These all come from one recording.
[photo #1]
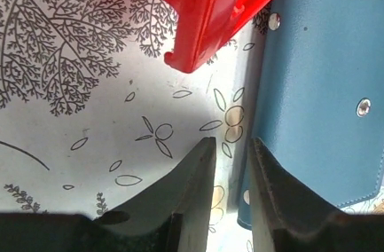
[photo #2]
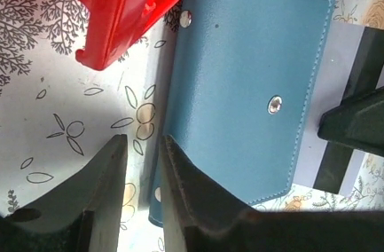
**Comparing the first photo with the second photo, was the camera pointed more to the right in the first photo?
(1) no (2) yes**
1

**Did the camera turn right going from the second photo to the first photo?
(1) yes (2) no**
2

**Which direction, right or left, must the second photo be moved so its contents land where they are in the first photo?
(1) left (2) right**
2

